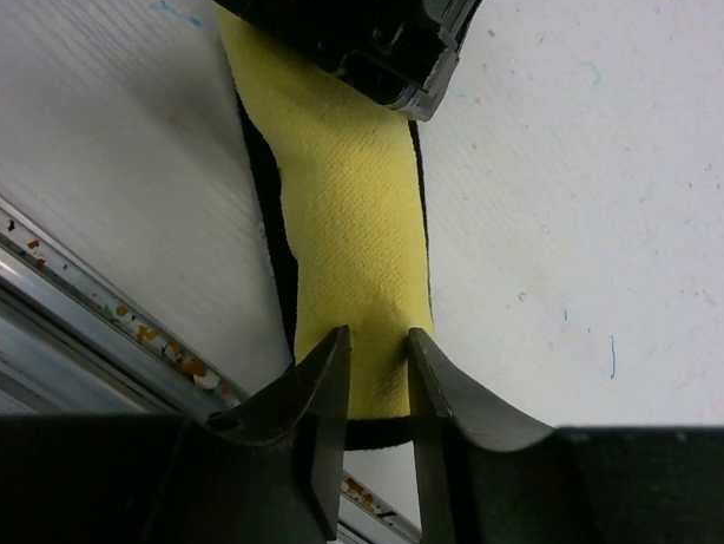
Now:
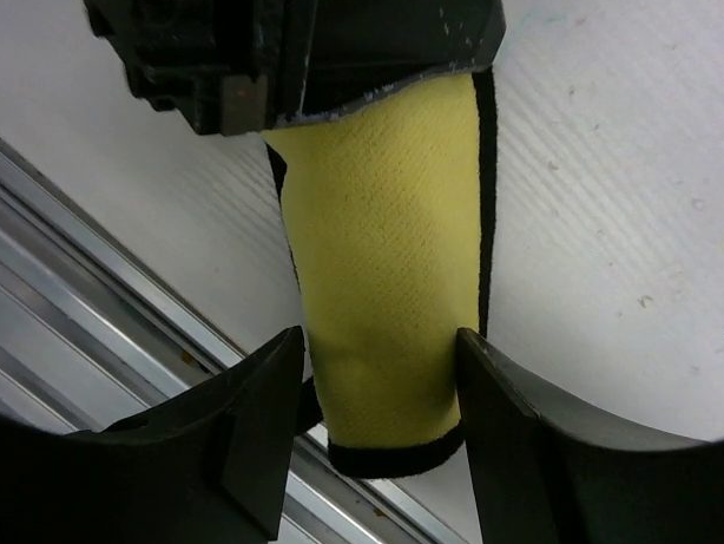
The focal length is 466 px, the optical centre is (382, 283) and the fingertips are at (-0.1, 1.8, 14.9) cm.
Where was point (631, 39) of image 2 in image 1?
[505, 117]
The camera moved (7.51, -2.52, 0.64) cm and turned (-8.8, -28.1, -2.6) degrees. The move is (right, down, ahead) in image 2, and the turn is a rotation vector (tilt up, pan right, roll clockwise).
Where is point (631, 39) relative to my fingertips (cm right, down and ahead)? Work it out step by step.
In image 1: (505, 117)
Lens distortion: small
With the camera's turn undone = (505, 117) rotated by (8.8, 28.1, 2.6) degrees = (858, -31)
Parallax in x = 858 - 631 = 227 px
Pixels from centre = 858 - 382 = 476 px
Depth = (focal length * move right - pixels from centre * move ahead) / parallax = (466 * 7.51 - 476 * 0.64) / 227 = (3499.66 - 304.64) / 227 = 3195.02 / 227 = 14.1 cm
Right of the camera: about 7.7 cm
Down from the camera: about -7.5 cm
From the fingertips = (right, down, depth) - fingertips = (7.7, -7.5, 14.1) - (-0.1, 1.8, 14.9) = (7.8, -9.3, -0.8) cm
Between the fingers? no
